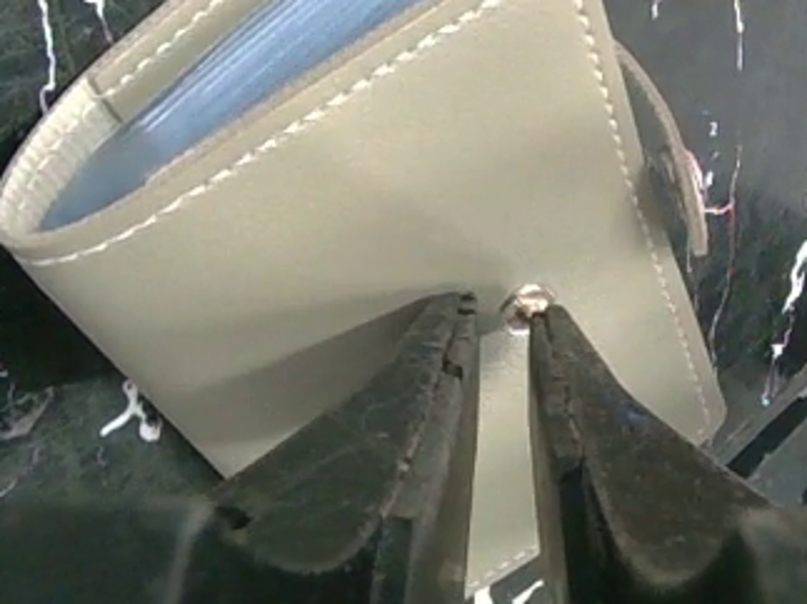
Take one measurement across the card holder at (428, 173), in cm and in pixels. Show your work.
True size ~ 7.1 cm
Edge pixels: (185, 433), (623, 62)
Apparent size = sqrt((623 - 185)**2 + (433 - 62)**2) = 574 px
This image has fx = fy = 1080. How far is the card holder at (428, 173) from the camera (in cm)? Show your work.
Depth = focal length * true size / apparent size = 1080 * 7.1 / 574 = 13.4 cm
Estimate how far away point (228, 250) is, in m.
0.123
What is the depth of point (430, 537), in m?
0.093
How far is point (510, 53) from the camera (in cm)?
12.6
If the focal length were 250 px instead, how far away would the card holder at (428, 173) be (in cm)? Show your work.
Depth = focal length * true size / apparent size = 250 * 7.1 / 574 = 3.1 cm
